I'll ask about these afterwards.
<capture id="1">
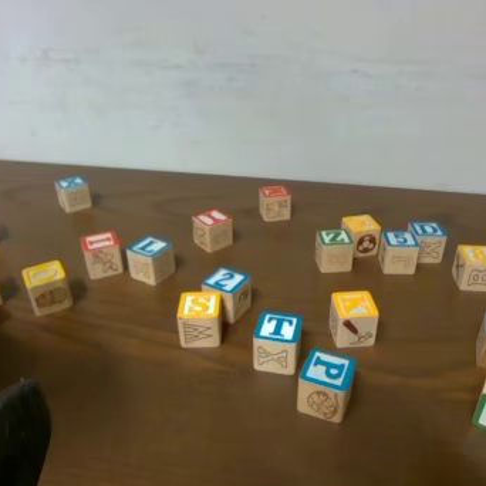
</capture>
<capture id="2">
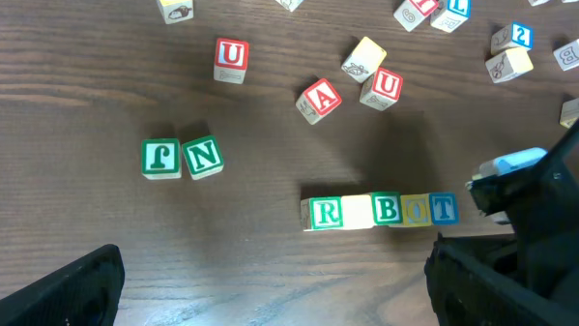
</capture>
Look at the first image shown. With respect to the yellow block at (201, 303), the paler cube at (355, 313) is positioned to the right in the frame.
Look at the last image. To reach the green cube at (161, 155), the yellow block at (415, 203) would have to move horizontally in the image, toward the left.
